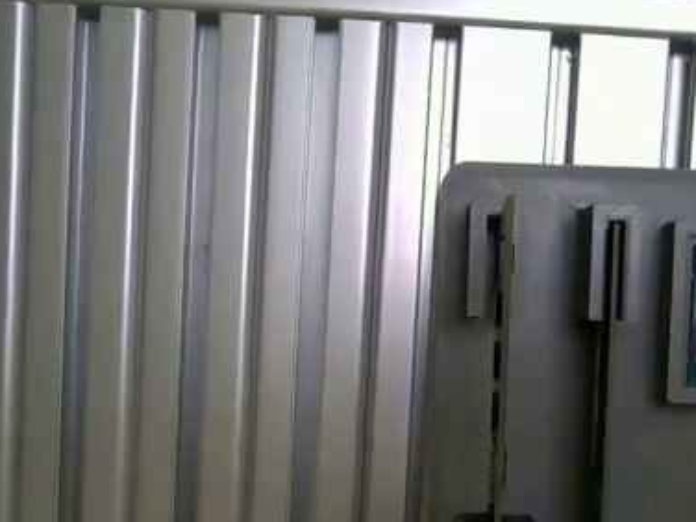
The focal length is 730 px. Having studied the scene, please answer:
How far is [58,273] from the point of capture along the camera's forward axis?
0.260 m

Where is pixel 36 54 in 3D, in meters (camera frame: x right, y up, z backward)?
(-0.104, 0.069, -0.264)

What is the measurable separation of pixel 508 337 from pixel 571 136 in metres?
0.072

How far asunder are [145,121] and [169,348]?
7.7 centimetres

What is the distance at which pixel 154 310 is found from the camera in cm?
25.5

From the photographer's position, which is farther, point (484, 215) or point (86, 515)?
point (86, 515)

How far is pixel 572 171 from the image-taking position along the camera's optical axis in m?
0.233

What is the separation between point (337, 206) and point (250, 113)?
4.3 cm

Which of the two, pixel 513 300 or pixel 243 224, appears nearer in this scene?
pixel 513 300

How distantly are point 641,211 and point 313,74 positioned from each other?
11.9 centimetres

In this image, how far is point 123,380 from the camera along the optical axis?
0.255 metres

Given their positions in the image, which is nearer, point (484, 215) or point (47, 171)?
point (484, 215)

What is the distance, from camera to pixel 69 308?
10.23 inches

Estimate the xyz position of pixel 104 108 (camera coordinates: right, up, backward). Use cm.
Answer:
(-8.1, 5.1, -26.1)

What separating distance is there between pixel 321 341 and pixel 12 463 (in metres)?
0.114

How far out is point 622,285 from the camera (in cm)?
20.8

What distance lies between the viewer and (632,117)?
0.786 ft

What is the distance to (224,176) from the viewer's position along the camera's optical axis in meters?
0.255

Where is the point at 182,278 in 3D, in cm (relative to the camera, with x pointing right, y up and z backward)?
(-5.5, -0.6, -25.5)

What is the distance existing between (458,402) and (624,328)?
6.0 centimetres

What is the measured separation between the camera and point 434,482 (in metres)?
0.237
